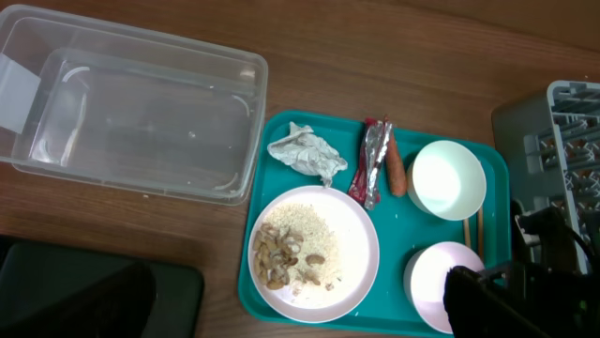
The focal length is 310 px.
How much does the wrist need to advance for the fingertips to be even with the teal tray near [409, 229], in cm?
about 31.3 centimetres
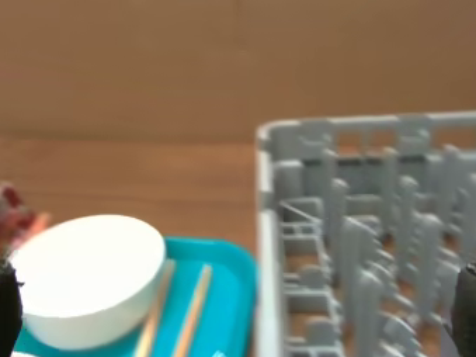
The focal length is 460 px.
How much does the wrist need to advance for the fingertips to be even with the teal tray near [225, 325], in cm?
about 17.6 centimetres
